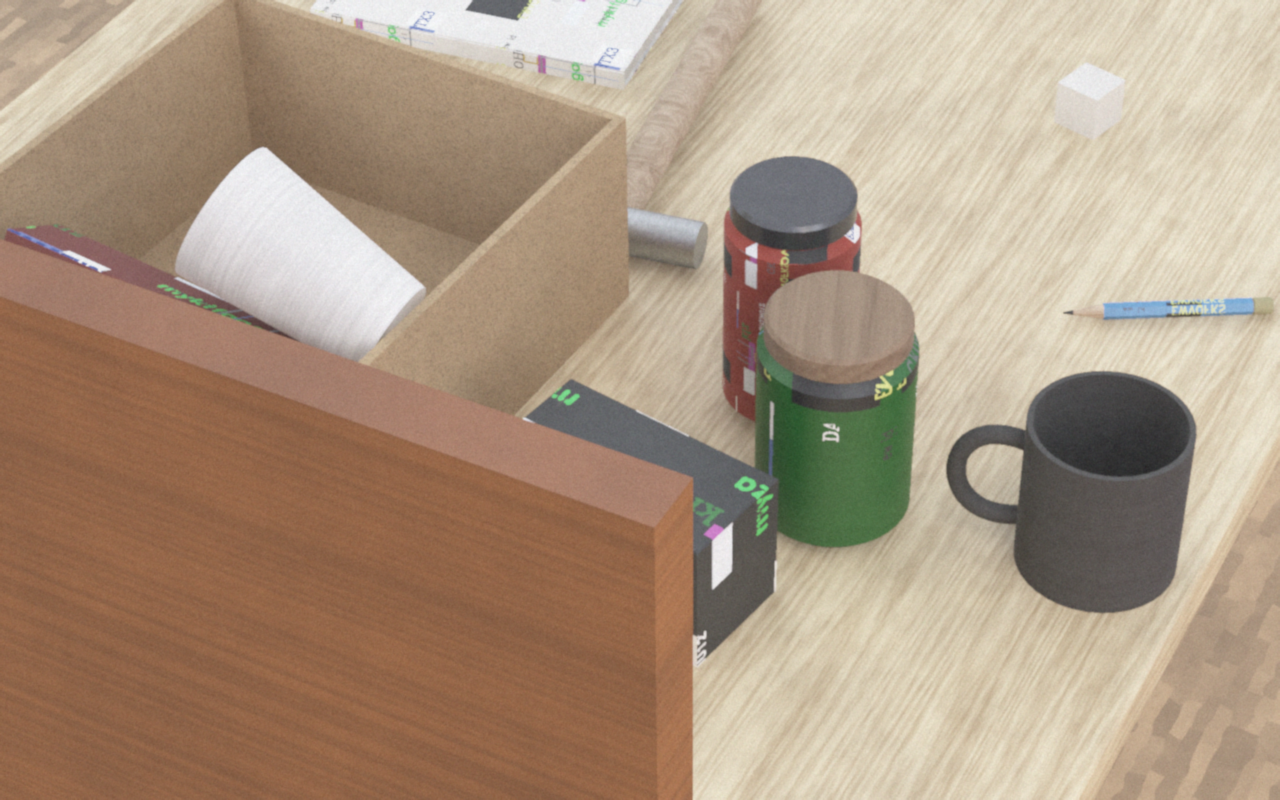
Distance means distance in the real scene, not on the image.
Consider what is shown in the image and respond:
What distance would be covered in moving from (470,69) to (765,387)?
0.924 feet

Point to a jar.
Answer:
[837,406]

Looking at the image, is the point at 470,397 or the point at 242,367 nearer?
the point at 242,367

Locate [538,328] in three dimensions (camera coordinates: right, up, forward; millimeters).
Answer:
(-53, 38, 1502)

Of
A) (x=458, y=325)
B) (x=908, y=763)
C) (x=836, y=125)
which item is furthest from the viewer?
(x=836, y=125)

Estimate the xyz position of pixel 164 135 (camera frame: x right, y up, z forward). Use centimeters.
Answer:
(-26.5, 14.8, 159.5)

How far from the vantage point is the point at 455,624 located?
73.8cm

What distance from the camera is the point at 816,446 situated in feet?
4.532

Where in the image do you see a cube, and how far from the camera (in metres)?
(1089, 101), 1.683 metres

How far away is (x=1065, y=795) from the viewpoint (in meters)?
1.304

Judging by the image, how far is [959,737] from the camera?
1332mm

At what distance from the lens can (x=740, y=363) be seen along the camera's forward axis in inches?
58.22

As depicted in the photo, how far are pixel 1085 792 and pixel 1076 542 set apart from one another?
12.4 cm

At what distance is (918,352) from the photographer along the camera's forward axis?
1385mm

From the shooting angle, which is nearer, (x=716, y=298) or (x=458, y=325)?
(x=458, y=325)

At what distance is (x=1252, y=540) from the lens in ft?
8.300

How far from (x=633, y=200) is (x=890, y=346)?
30.2 cm

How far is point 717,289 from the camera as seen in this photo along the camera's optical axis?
1.591m

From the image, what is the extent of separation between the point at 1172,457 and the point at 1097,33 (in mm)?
463
